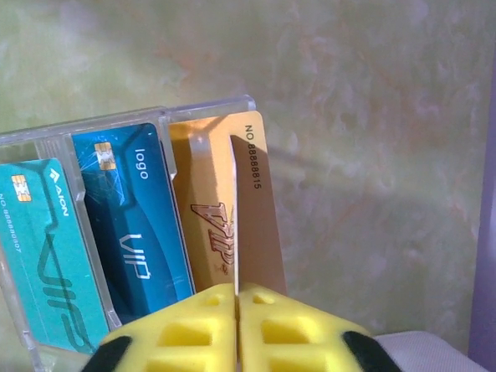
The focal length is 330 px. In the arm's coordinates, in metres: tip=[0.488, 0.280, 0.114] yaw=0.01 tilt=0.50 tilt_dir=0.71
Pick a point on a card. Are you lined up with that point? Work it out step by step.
Card: pixel (26, 193)
Going straight down, the gripper lands at: (191, 246)
Error right in the image ≈ -0.062 m
Error up in the image ≈ 0.026 m
Image right, in the arm's axes = (cos(yaw), sin(yaw)) = (cos(0.01), sin(0.01)) = (1.000, 0.010)
Image up, in the arm's axes = (-sin(yaw), cos(yaw)) = (-0.010, 1.000)
Move = error right × image right + error up × image up = -0.062 × (1.000, 0.010) + 0.026 × (-0.010, 1.000) = (-0.062, 0.025) m
Target = tip + move = (0.488, 0.280) + (-0.062, 0.025) = (0.426, 0.305) m
Distance to move = √((-0.062)² + 0.025²) = 0.067 m
Lined up (within 0.02 m)? 0.067 ≥ 0.02, so no
